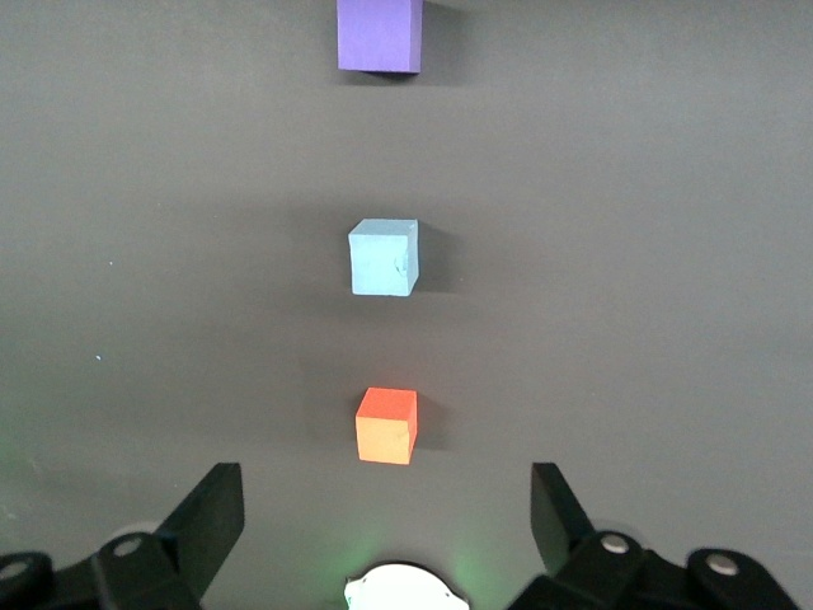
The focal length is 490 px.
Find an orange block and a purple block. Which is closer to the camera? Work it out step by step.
Orange block: pixel (388, 412), depth: about 55.9 cm
Purple block: pixel (379, 31), depth: about 39.1 cm
Comparison: 39.1 < 55.9
Answer: purple block
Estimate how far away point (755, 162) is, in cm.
43.4
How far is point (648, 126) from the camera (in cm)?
43.7
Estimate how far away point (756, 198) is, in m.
0.45
